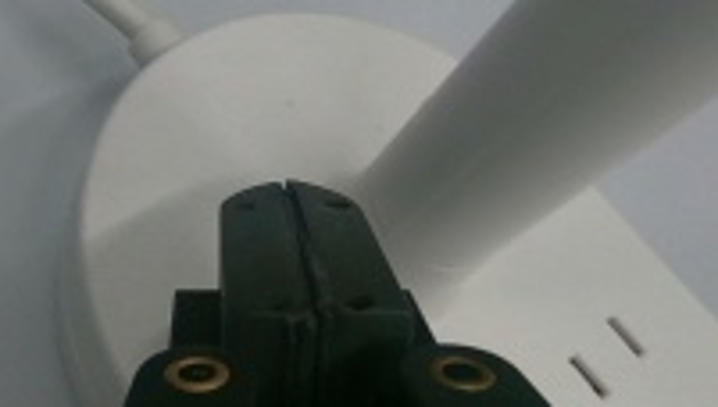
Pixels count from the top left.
**Question:** Measure how much further back pixel (133,305) is relative to pixel (176,387). Tell me briefly.
**Answer:** by 41 mm

**Question:** need distance pixel (612,151) to pixel (587,166)
Tell me briefly.
**Answer:** About 4 mm apart.

**Question:** Checking: how far is pixel (684,308) from my camera right now? Tell me briefly.
**Answer:** Maybe 155 mm.

